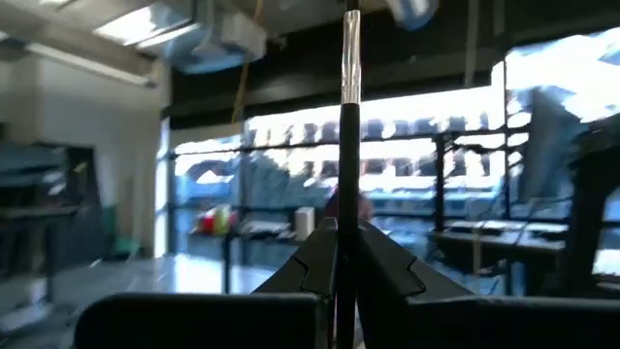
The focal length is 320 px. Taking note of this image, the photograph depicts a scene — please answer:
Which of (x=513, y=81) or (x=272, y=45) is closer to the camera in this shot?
(x=513, y=81)

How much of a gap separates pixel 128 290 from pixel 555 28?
4.833m

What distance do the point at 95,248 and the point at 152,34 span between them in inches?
119.20

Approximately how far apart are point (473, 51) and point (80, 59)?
3997 millimetres

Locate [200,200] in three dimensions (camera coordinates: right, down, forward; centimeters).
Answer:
(-160.8, 38.5, 461.2)

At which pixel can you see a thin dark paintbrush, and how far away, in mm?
(349, 145), 96 mm

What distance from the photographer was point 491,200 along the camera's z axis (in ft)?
9.399

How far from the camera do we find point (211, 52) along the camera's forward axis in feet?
11.758

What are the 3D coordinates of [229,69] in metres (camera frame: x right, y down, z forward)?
(-1.095, -1.426, 4.285)

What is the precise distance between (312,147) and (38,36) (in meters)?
2.911

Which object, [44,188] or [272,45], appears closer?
[44,188]

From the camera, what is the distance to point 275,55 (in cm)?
398.0

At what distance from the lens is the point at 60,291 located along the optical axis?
3.230 m

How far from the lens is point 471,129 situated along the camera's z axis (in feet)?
10.049

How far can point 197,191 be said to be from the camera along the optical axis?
15.230 ft

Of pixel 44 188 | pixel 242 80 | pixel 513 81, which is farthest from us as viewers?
pixel 242 80

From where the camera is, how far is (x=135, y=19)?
116.49 inches

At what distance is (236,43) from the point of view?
3.419m
